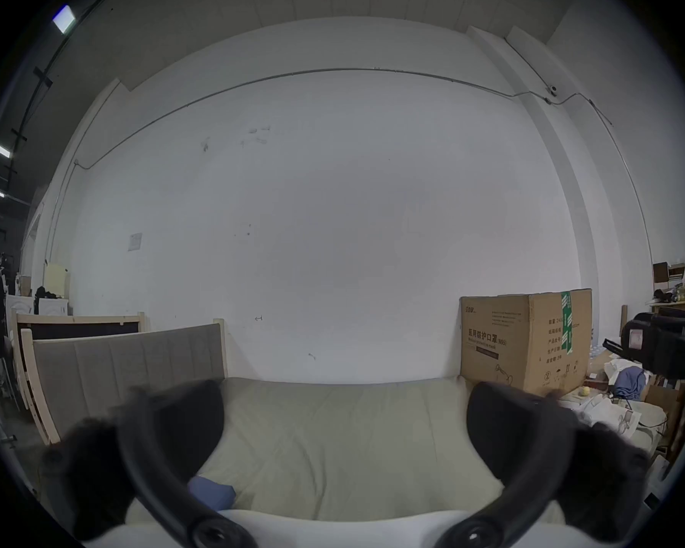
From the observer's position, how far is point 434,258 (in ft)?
4.142

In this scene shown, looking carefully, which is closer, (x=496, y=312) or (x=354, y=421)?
(x=354, y=421)

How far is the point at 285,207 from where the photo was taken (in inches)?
53.09

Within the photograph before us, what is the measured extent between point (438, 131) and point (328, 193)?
105.3 centimetres

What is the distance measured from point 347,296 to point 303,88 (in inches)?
76.15

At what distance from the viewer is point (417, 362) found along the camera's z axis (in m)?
1.185

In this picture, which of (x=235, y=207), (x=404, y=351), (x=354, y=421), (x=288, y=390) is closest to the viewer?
(x=354, y=421)

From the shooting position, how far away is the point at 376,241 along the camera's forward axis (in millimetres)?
1293

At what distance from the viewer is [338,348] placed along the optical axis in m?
1.220

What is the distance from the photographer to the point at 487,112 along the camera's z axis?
139.6 cm

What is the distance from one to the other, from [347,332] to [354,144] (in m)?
1.284

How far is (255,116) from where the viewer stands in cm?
148.8

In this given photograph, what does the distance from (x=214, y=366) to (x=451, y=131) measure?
2388 millimetres

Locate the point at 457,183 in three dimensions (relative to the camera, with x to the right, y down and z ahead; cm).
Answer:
(81.4, -64.7, 131.7)

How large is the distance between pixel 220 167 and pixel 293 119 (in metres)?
0.700

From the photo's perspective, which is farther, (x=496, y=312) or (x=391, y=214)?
(x=391, y=214)

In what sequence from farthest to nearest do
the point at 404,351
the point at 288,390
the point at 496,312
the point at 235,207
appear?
the point at 235,207
the point at 404,351
the point at 288,390
the point at 496,312

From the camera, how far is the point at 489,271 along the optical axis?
123.2cm

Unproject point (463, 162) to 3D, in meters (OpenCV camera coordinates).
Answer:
(0.911, -0.845, 1.336)

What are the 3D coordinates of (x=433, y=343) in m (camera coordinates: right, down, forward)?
(0.549, 0.418, 1.198)

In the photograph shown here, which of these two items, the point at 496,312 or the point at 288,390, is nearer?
the point at 496,312

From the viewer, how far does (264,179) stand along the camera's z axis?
4.549 ft

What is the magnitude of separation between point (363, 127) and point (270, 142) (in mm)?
728
